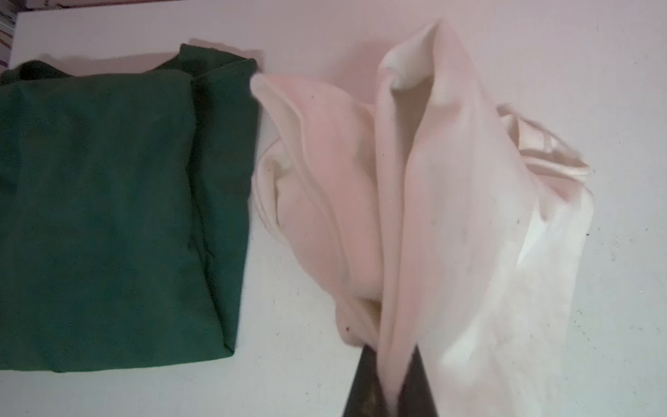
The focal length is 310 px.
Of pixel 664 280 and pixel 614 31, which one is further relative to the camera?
pixel 614 31

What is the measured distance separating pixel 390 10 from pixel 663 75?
231 mm

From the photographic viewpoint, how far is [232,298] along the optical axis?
267 mm

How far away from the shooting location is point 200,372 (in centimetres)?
27.3

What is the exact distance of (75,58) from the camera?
332 millimetres

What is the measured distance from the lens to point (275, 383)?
0.849 feet

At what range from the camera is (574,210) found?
0.670 ft

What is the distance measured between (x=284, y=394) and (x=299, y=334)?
4.2 centimetres

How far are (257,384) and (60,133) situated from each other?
9.11 inches

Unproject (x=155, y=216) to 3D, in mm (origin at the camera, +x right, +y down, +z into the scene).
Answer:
(-126, 4, 249)

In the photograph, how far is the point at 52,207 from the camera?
26.2 cm

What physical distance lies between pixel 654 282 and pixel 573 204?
8.2cm

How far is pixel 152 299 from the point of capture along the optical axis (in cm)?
24.8

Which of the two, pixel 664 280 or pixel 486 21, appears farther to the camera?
pixel 486 21

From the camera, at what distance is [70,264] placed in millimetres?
256

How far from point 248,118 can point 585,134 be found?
27.6cm

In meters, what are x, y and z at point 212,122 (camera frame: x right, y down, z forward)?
(-0.097, -0.067, 0.273)

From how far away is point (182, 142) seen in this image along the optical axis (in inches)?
9.95

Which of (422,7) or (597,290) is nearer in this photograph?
(597,290)

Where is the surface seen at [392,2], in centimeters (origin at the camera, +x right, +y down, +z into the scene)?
(5.4, -17.5, 26.8)

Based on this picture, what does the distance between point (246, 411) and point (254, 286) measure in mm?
86
